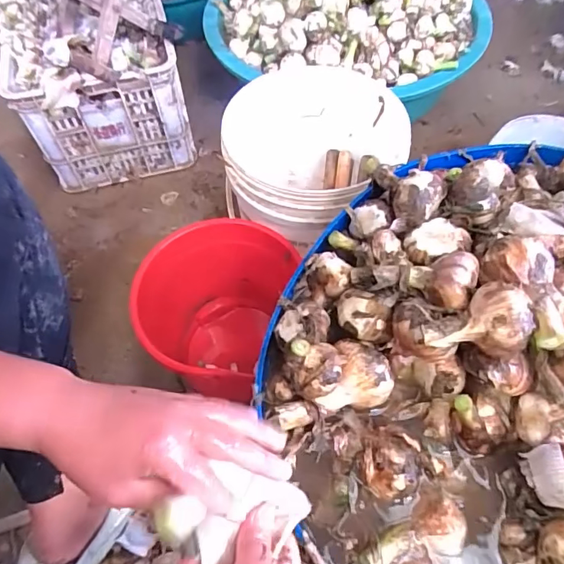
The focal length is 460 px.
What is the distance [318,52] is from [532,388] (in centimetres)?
90.4

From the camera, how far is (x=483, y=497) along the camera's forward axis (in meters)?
0.416

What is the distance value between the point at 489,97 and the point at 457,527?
1.180 m

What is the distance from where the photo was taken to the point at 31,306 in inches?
15.62

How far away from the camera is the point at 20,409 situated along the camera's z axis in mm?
283

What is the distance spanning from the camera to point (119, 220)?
1188 mm

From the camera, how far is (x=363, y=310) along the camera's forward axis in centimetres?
45.2

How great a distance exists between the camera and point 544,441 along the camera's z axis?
1.288ft

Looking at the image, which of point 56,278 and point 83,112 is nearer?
point 56,278

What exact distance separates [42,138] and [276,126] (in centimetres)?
55.4

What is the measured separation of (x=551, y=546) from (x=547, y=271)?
8.58 inches

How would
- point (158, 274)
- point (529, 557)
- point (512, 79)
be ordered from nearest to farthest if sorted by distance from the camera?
point (529, 557)
point (158, 274)
point (512, 79)

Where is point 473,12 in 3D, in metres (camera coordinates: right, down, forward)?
(0.491, -0.688, 1.153)

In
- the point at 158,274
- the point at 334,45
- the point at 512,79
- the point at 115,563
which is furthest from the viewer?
the point at 512,79

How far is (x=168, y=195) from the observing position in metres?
1.186

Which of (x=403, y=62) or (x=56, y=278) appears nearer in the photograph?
(x=56, y=278)

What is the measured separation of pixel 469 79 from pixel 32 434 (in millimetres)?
1337

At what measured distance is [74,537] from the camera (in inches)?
18.89

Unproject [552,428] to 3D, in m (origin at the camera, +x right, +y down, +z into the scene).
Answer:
(0.228, 0.123, 0.391)

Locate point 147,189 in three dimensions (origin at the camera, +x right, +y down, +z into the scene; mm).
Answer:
(-354, -244, 1221)

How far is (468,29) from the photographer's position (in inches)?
43.96

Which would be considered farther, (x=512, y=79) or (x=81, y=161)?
(x=512, y=79)

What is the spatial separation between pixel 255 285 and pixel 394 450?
21.20 inches
